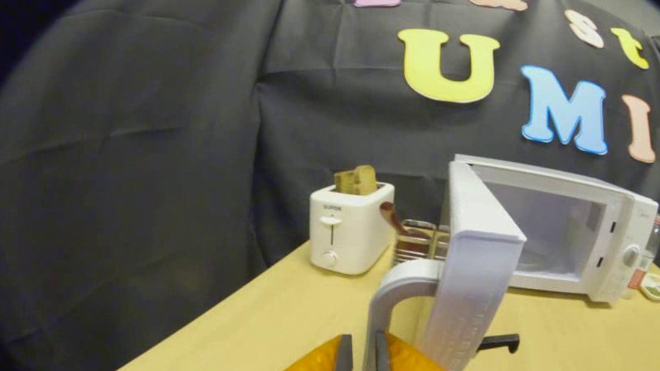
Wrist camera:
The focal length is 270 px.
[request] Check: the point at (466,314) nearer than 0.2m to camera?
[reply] yes
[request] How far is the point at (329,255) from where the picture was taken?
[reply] 0.528m
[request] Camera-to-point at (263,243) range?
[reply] 1.056m
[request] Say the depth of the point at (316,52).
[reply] 0.896m
